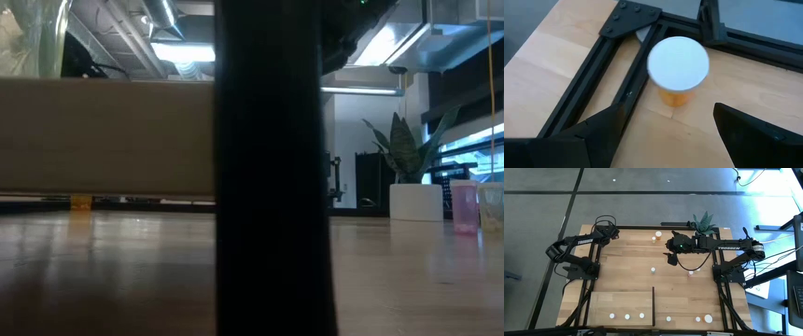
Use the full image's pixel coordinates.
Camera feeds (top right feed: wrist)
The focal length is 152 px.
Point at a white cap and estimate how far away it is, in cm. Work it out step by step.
Position in the image: (678, 63)
Opposite edges: (647, 64), (708, 64)
Apparent size = 708 - 647 = 61 px
Actual size: about 4.5 cm
Depth = focal length * actual size / apparent size = 152 * 4.5 / 61 = 11.2 cm
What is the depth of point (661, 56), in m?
0.12
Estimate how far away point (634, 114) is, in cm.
17.1
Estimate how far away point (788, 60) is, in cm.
16.0
